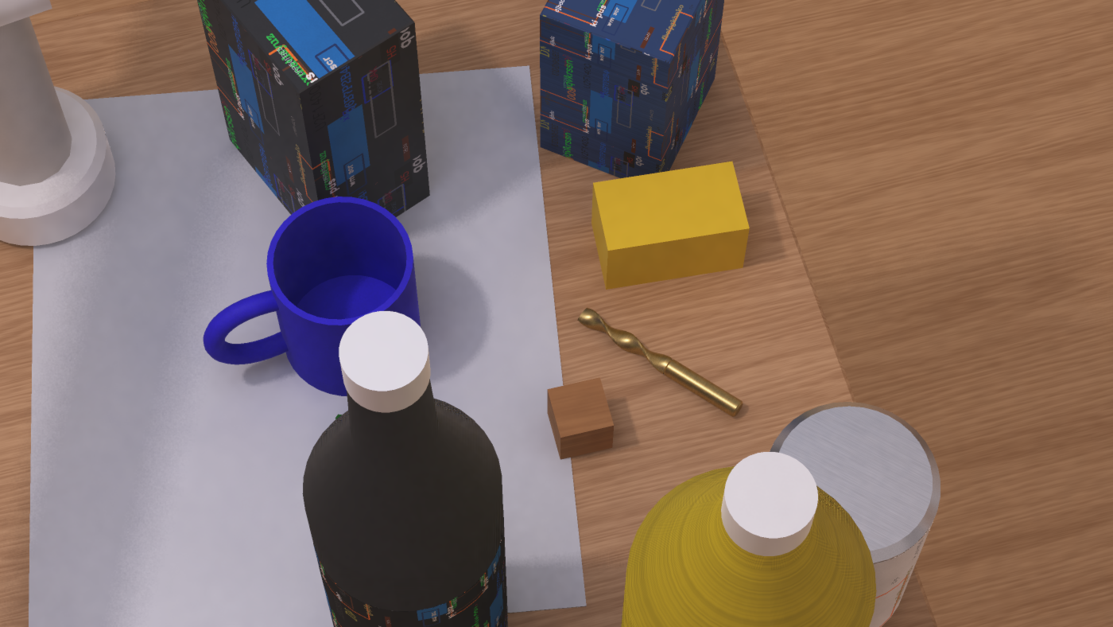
closest between the box at (322,97) and the bottle at (405,493) = bottle
distance the box at (322,97) to the mug at (323,280) (metres) = 0.14
the bottle at (405,493) to the block at (669,225) straight line (metres) = 0.31
range to point (330,115) (metres) = 1.01
